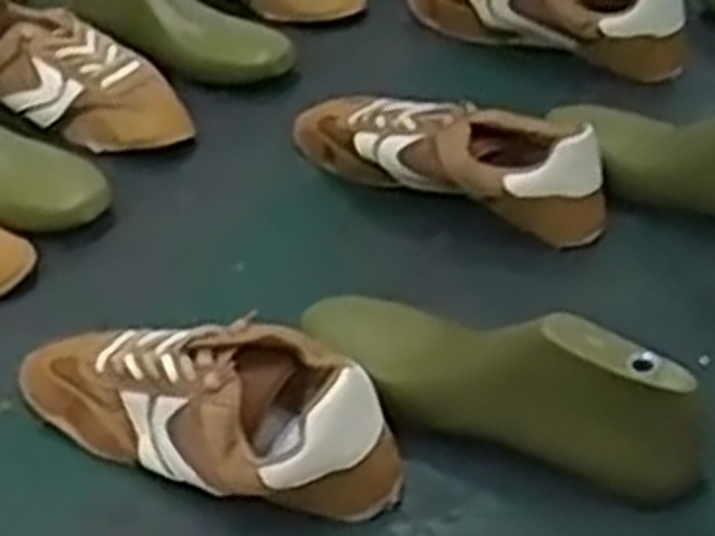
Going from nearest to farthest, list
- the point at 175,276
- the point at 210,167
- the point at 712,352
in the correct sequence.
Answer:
the point at 712,352, the point at 175,276, the point at 210,167

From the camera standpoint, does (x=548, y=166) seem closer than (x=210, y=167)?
Yes

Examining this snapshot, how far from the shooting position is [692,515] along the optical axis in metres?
0.753

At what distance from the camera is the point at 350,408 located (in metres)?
0.712

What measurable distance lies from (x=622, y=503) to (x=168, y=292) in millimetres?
335

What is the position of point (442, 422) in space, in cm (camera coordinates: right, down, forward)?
(4.9, 9.0, 76.4)

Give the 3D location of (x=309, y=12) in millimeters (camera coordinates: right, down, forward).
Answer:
(-43, -230, 1187)

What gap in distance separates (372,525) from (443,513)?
0.135 ft

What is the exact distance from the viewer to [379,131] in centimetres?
93.9

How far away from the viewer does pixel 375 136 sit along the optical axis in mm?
938

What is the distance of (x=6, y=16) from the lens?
3.629 feet

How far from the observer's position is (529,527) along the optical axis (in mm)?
724

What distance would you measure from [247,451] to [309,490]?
42mm

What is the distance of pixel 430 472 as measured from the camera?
2.474 feet

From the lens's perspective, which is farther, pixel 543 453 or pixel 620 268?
pixel 620 268

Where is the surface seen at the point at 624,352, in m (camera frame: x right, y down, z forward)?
(0.142, 0.045, 0.702)

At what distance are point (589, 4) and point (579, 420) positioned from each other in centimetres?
47.0

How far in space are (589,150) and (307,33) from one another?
1.292 ft

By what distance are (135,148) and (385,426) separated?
38.1cm

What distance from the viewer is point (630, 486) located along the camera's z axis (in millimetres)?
740

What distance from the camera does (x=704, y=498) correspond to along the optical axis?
757 millimetres

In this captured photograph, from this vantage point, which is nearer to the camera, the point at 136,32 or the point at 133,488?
the point at 133,488

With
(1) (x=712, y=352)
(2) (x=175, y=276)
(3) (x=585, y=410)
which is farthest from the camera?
(2) (x=175, y=276)
